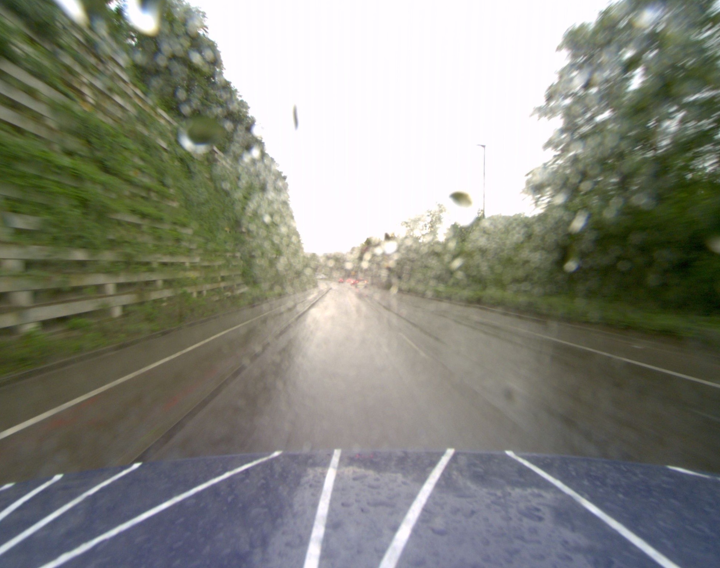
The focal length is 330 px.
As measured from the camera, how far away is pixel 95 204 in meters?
7.73

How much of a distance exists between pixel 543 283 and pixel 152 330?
13.0m

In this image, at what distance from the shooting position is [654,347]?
710 cm

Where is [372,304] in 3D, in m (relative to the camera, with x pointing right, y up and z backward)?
(0.62, -1.24, -20.41)

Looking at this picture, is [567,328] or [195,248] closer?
[567,328]

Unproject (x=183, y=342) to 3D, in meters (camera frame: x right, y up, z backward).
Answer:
(-4.36, -1.43, -7.89)

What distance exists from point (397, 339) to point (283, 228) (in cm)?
3966

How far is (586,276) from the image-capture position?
41.0 ft

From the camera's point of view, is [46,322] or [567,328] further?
[567,328]

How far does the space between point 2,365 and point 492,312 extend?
44.4 feet

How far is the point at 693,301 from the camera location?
8.85 m

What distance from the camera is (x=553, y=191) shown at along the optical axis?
447 inches

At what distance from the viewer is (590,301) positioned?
1112cm

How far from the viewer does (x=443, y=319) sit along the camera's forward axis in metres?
12.7

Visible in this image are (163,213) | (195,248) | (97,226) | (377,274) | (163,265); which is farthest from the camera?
(377,274)

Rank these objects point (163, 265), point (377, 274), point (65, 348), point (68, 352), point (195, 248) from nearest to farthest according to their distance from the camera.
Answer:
1. point (68, 352)
2. point (65, 348)
3. point (163, 265)
4. point (195, 248)
5. point (377, 274)

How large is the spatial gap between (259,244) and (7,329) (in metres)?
21.5

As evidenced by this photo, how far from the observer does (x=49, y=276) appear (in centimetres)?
646

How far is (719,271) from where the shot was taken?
23.1 feet

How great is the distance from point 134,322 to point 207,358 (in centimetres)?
361

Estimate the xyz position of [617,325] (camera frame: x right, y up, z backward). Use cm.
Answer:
(587, -95, -812)

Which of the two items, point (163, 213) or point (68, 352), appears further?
point (163, 213)

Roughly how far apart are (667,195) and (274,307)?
15287 millimetres
